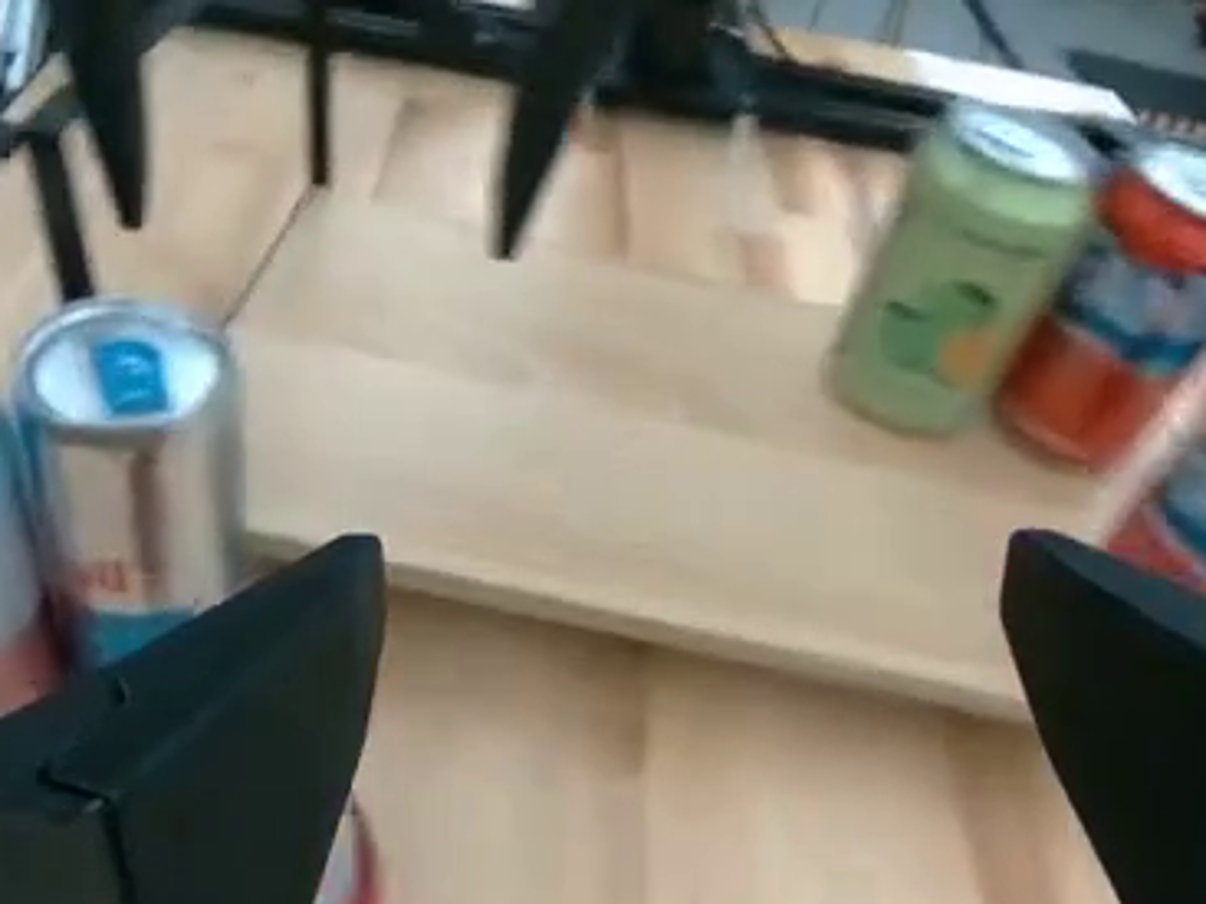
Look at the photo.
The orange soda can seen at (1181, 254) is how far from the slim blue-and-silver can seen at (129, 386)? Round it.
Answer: 13 inches.
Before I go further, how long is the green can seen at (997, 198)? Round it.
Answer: 5 inches.
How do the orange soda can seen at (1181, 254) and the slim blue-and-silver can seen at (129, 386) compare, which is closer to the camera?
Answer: The slim blue-and-silver can.
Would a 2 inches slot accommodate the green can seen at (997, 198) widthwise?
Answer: No.
